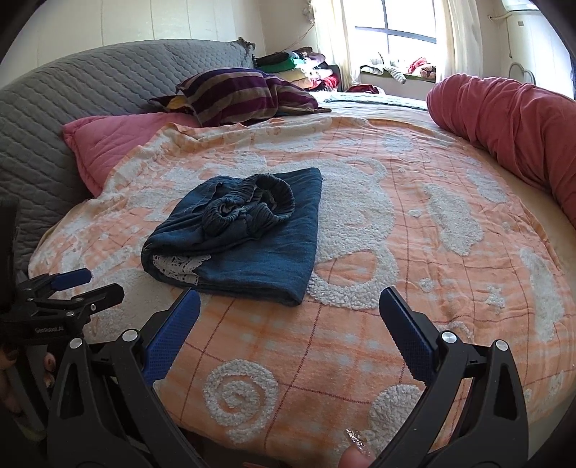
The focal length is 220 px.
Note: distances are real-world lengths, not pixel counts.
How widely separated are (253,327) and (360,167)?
0.36 metres

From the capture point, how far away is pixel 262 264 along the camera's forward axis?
0.692 feet

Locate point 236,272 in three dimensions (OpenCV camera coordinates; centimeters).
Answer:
(-4.7, 4.0, 20.1)

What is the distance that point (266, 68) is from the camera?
5.212ft

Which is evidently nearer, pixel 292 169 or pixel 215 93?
pixel 292 169

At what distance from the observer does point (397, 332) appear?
0.08 m

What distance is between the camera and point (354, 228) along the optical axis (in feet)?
0.89

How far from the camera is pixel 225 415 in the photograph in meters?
0.12

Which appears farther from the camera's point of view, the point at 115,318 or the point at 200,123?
the point at 200,123

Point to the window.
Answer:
[411,23]

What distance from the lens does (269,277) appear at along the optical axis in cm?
18.8

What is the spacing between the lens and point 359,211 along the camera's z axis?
0.30 meters

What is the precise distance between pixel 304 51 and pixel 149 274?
239.3cm

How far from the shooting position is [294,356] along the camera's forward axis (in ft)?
0.49

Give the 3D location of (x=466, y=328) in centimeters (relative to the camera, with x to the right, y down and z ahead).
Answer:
(16.0, 8.8, 13.5)

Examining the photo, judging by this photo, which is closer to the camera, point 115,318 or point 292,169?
point 115,318

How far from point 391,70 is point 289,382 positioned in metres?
3.09

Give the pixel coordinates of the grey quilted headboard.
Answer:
(72, 101)

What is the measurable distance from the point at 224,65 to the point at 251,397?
1.68 meters
